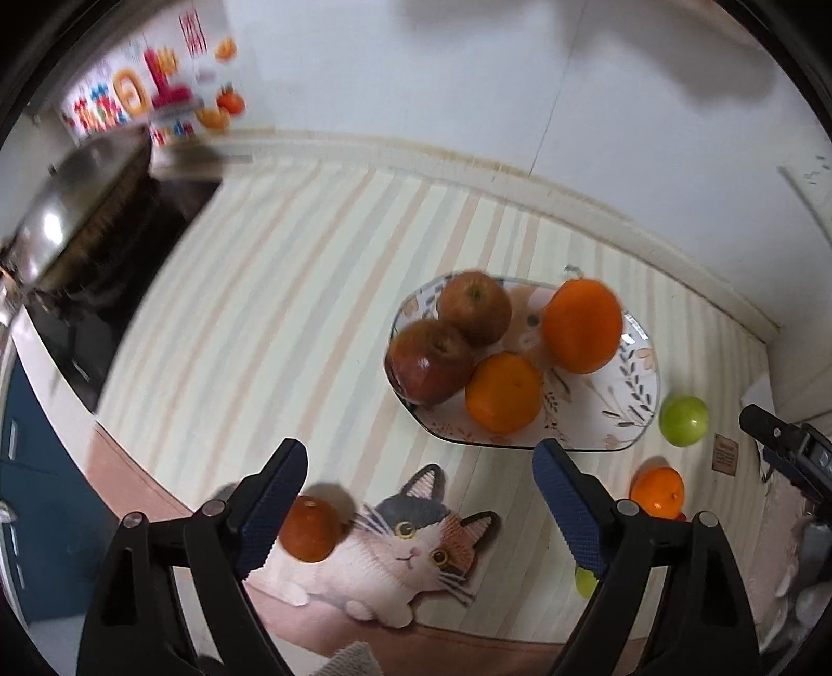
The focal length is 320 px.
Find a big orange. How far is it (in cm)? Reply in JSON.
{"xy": [583, 325], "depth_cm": 23.0}
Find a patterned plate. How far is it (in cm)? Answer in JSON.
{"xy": [631, 400], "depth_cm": 27.4}
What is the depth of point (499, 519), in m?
0.249
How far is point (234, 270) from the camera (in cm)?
32.8
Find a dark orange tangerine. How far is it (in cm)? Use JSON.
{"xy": [312, 527], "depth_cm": 20.0}
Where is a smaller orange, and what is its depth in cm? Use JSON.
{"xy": [503, 389], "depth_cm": 23.0}
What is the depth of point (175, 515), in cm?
23.1
